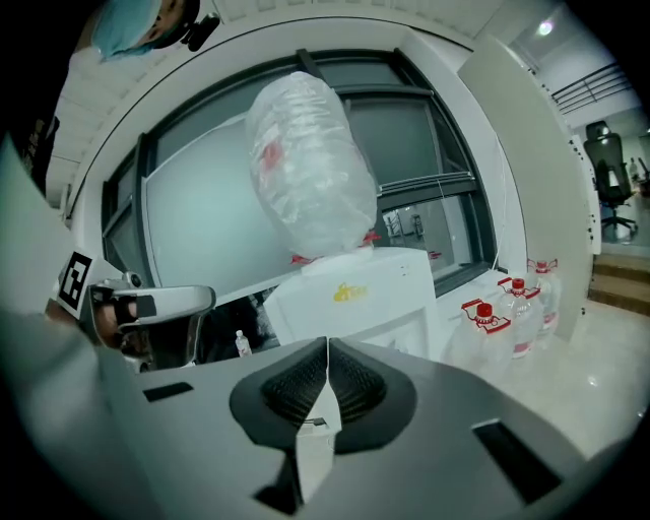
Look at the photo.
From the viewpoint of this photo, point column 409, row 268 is 25.4 centimeters away.
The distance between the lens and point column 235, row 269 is 92.2 centimeters.
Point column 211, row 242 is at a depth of 89.7 centimeters.
